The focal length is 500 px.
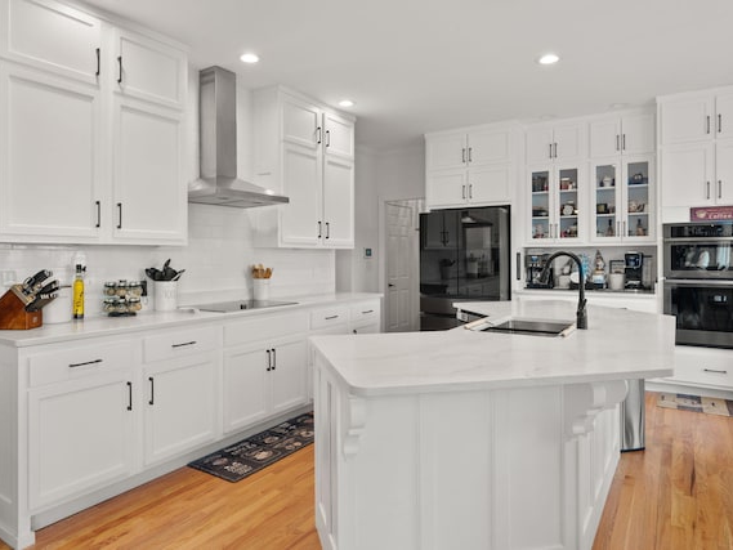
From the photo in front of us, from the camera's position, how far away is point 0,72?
7.39 ft

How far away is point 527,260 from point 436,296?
1.07 metres

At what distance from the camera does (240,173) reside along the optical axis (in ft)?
12.8

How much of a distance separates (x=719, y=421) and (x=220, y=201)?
3.92 meters

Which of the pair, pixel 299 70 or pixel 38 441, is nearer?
pixel 38 441

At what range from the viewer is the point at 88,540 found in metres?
2.12

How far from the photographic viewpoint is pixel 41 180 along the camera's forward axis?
2.41 m

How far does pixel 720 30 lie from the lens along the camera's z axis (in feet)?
9.99

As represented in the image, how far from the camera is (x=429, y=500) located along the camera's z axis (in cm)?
159

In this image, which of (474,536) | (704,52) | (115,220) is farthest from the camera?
(704,52)

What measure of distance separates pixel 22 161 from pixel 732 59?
4465 millimetres

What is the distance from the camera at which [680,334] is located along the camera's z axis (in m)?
4.22

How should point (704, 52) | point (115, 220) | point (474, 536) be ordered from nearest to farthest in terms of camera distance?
point (474, 536) < point (115, 220) < point (704, 52)

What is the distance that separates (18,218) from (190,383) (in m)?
1.18

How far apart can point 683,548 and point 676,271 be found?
9.14 ft

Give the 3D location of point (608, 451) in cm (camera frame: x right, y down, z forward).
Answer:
(121, 88, 249)

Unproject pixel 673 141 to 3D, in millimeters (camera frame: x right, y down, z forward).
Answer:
(2618, -1144, 4247)

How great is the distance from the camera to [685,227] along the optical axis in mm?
4177

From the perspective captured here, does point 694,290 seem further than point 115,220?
Yes

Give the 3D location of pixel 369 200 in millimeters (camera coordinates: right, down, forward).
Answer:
(31, -936, 6234)

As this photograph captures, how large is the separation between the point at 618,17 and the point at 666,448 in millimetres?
2607

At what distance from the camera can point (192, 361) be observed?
9.21ft

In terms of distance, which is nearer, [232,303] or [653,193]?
[232,303]
